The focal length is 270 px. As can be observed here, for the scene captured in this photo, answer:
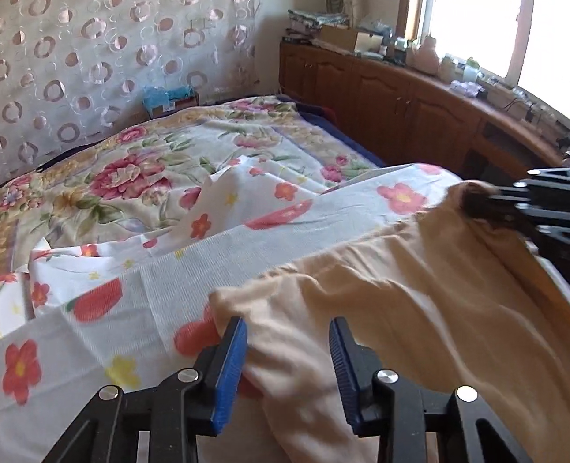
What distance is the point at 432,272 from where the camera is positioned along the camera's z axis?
152mm

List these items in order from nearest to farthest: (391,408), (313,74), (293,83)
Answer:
(391,408), (313,74), (293,83)

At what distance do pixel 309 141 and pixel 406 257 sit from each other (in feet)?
2.588

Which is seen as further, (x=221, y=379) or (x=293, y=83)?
(x=293, y=83)

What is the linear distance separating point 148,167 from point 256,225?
706 millimetres

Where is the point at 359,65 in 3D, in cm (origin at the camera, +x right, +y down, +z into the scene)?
(40.1, -92.5, 126.3)

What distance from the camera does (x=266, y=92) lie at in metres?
1.904

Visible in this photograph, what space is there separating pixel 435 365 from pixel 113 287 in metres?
0.215

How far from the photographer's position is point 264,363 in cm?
11.8

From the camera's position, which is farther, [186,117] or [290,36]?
[290,36]

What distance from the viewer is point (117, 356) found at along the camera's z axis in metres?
0.133

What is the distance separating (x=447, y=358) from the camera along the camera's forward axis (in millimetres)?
109

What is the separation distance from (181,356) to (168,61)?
1.830m

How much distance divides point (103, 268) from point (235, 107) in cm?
91.8

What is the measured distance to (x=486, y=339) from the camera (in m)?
0.115

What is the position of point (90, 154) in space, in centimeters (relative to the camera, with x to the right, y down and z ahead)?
(-76.0, -32.3, 84.7)

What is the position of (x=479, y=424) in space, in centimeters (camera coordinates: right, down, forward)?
(5.4, 5.1, 4.6)

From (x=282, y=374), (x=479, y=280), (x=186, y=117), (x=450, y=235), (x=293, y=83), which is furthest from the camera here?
(x=293, y=83)

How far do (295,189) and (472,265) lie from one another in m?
0.390

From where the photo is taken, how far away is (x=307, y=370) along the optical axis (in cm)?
11.5

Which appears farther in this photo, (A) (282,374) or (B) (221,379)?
(A) (282,374)

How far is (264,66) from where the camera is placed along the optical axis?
5.786 feet

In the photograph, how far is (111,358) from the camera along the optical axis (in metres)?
0.131
